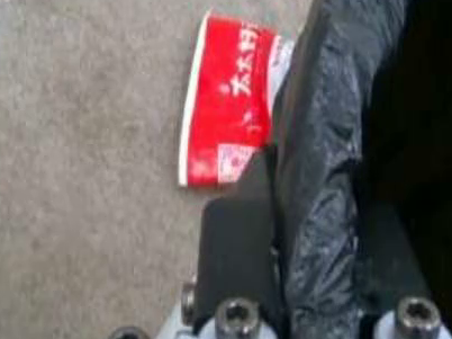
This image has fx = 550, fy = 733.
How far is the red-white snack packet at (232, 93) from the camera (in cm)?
49.0
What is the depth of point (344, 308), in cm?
9.2
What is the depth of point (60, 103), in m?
0.46
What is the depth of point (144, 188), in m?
0.45
